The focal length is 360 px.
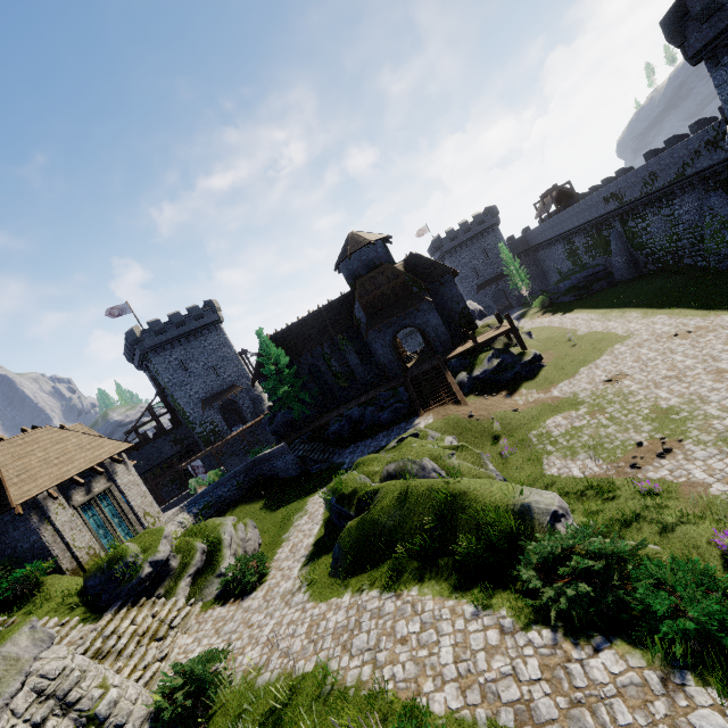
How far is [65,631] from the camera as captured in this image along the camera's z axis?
1309cm

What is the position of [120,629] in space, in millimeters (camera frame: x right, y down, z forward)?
(-8484, 9235, 12656)

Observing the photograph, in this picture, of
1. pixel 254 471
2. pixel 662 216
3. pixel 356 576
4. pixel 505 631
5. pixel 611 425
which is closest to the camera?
pixel 505 631

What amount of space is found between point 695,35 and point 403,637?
32532mm

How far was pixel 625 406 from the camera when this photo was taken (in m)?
17.5

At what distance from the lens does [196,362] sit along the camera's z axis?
4756 cm

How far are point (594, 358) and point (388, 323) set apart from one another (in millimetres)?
15297

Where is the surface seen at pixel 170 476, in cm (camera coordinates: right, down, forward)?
(-2378, 1374, 4462)

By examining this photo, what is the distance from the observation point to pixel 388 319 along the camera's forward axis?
30.4 m

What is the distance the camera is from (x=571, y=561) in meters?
7.67

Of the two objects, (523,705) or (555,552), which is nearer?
(523,705)

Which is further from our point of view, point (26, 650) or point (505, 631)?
point (26, 650)

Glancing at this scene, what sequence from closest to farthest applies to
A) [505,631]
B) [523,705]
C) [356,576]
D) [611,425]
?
[523,705], [505,631], [356,576], [611,425]

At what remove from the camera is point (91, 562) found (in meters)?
17.4

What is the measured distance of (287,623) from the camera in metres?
10.7

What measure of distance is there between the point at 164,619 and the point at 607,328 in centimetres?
3325

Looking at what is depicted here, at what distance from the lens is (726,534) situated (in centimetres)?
873

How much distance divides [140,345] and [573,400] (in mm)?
45699

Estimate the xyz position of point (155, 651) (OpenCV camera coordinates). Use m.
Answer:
(-6.77, 9.32, 11.81)

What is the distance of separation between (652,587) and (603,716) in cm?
236

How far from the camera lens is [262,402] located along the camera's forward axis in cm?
5094

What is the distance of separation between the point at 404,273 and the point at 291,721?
91.1 ft

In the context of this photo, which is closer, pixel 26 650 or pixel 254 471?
pixel 26 650
